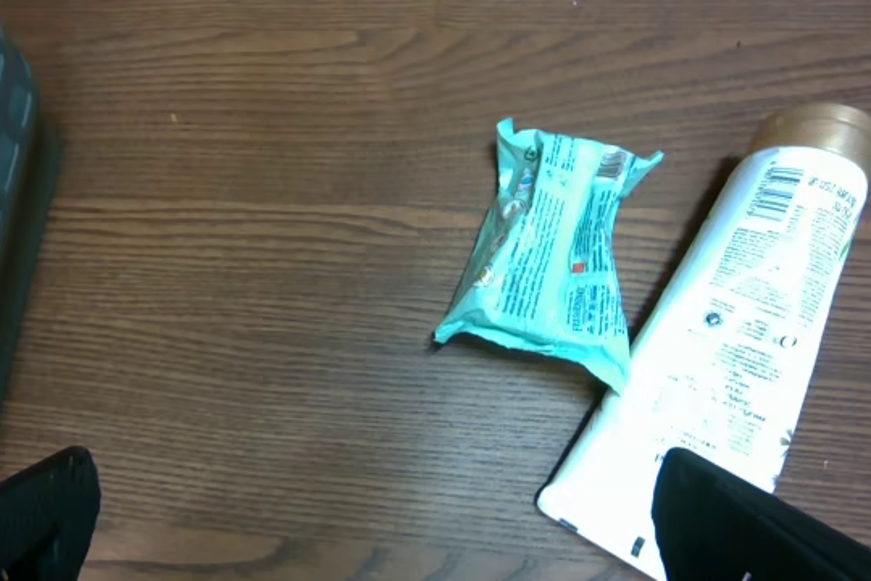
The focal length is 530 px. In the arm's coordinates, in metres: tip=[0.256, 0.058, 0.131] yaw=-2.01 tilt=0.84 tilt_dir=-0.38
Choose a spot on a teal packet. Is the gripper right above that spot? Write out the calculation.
Teal packet: at (536, 304)
Where the gripper would land: (386, 492)
Offset right in the picture ≈ 0.064 m
Offset up in the picture ≈ 0.073 m
Picture right, in the arm's axes = (cos(yaw), sin(yaw)) = (cos(-2.01), sin(-2.01)) = (-0.425, -0.905)
Picture up, in the arm's axes = (-sin(yaw), cos(yaw)) = (0.905, -0.425)
Move = offset right · picture right + offset up · picture up = 0.064 · (-0.425, -0.905) + 0.073 · (0.905, -0.425) = (0.039, -0.089) m
Goal = tip + move = (0.256, 0.058) + (0.039, -0.089) = (0.295, -0.031) m
Distance to move = √(0.039² + (-0.089)²) = 0.097 m
Lined up (within 0.02 m)? 0.097 ≥ 0.02, so no
